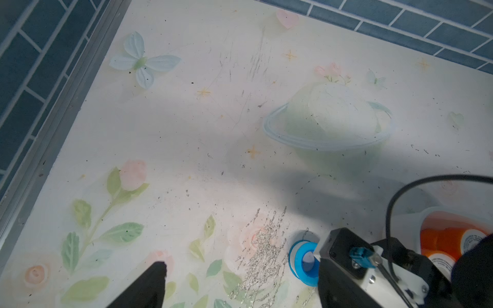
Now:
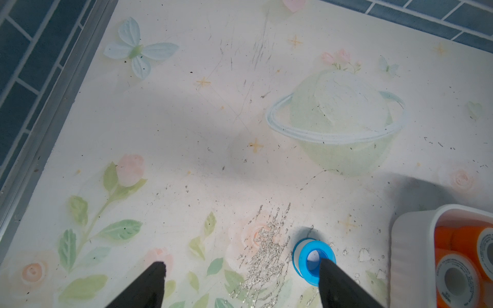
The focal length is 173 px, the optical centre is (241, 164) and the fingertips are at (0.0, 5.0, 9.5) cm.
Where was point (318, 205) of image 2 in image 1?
[313, 208]
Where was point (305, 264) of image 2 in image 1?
[301, 265]
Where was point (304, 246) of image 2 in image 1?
[299, 248]
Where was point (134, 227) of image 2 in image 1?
[136, 230]
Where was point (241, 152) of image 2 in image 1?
[239, 158]
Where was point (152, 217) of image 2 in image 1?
[153, 220]
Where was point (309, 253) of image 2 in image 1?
[304, 254]
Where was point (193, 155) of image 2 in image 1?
[194, 161]
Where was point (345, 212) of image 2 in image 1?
[338, 216]
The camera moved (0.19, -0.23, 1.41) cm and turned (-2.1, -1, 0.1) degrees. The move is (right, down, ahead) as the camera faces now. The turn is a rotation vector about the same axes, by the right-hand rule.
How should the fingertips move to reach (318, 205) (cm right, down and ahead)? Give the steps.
In image 1: (313, 208)
Lens distortion: small
Corrected for the turn = (313, 208) rotated by (2.1, 1, -0.1) degrees = (316, 201)
Parallax in y = 201 - 205 = -4 px, too small to triangulate
Depth by eye: about 27.3 cm
Right of the camera: about 12.3 cm
Down from the camera: about 6.0 cm
Offset = (right, down, depth) - fingertips = (12.3, 6.0, 27.3) - (0.0, 5.0, 9.5) = (12.3, 1.0, 17.8) cm
If I closed now, would that point be between the fingertips? no
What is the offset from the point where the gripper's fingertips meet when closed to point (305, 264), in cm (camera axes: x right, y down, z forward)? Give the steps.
In image 1: (301, 265)
Lens distortion: small
Corrected for the turn = (301, 265) rotated by (2.1, 1, -0.1) degrees = (303, 257)
Parallax in y = 257 - 264 = -7 px, too small to triangulate
Depth by eye: about 23.5 cm
Right of the camera: about 8.8 cm
Down from the camera: about 12.7 cm
Offset = (right, down, depth) - fingertips = (8.8, 12.7, 23.5) - (0.0, 5.0, 9.5) = (8.8, 7.7, 14.0) cm
If I closed now, would that point be between the fingertips? no
